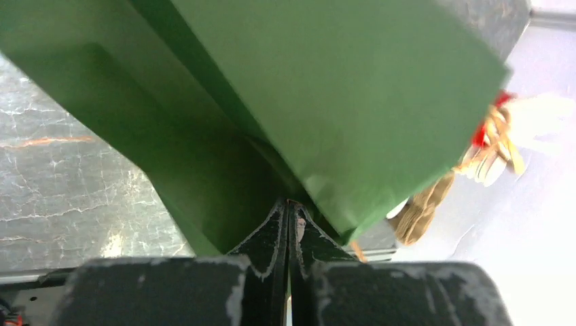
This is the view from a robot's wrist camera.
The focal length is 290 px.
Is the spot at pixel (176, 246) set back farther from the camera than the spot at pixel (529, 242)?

No

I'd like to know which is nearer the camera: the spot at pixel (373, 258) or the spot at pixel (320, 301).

The spot at pixel (320, 301)

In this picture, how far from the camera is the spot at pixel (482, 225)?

About 770mm

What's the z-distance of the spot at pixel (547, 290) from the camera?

About 664mm

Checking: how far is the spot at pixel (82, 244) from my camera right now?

About 341mm

